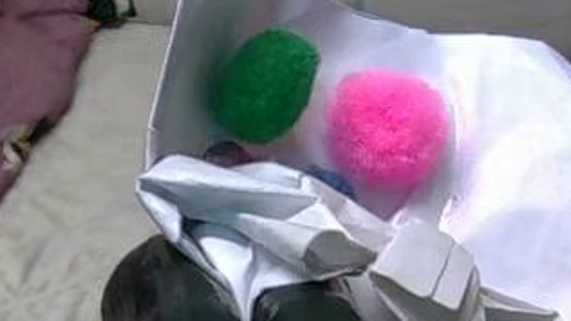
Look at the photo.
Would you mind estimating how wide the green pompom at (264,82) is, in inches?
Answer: 0.6 inches
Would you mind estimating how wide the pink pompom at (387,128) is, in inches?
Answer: 0.8 inches
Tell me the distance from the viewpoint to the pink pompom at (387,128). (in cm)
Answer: 12.1 centimeters
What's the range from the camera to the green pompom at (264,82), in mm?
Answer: 116 millimeters
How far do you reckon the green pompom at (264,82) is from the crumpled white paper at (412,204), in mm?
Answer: 33 millimeters
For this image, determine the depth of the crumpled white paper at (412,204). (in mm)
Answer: 123 millimeters
